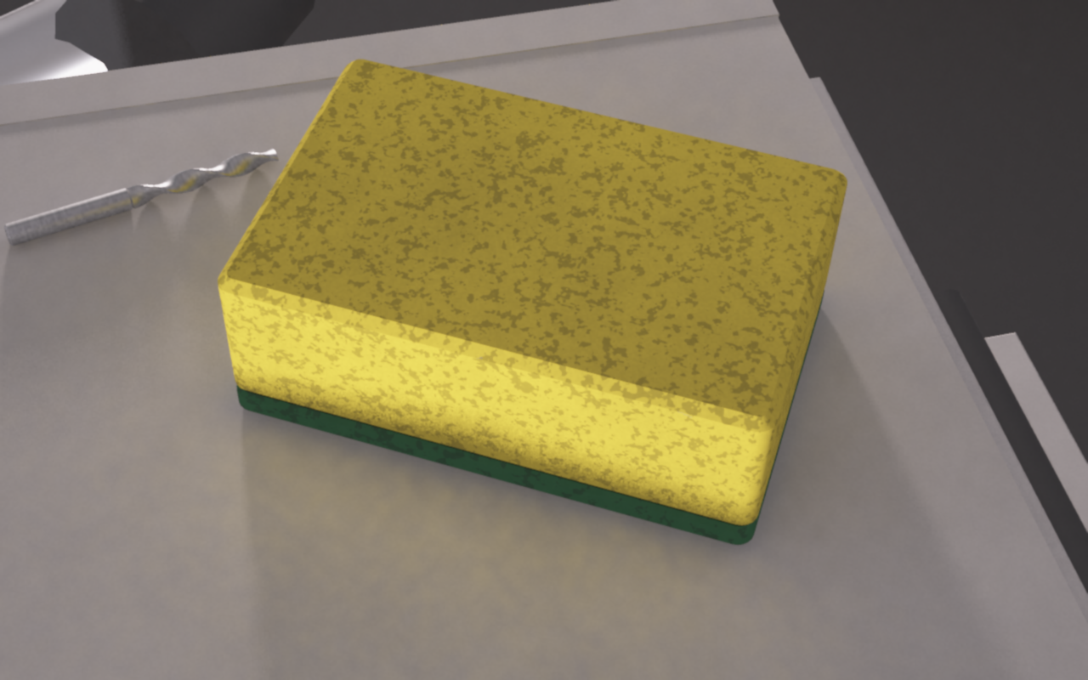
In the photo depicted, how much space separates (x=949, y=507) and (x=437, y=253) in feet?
0.38

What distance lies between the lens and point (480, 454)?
0.35 metres

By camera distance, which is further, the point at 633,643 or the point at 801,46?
the point at 801,46

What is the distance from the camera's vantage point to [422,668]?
329 mm

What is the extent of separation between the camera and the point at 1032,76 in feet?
7.57

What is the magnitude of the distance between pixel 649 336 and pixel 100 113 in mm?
169

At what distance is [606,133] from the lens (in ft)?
1.21

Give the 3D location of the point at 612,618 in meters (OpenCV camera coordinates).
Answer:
(0.013, 0.054, 0.337)

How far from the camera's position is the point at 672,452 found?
0.33 m

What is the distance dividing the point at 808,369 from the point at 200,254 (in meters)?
0.14

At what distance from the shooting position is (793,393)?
1.192ft

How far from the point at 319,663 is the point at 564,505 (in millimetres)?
60

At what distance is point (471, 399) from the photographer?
339 mm

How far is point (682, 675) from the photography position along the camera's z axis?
329mm

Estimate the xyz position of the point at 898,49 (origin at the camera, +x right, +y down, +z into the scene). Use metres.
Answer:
(0.476, -0.389, 2.338)

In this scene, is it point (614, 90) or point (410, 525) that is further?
point (614, 90)

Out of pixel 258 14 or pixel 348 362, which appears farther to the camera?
pixel 258 14
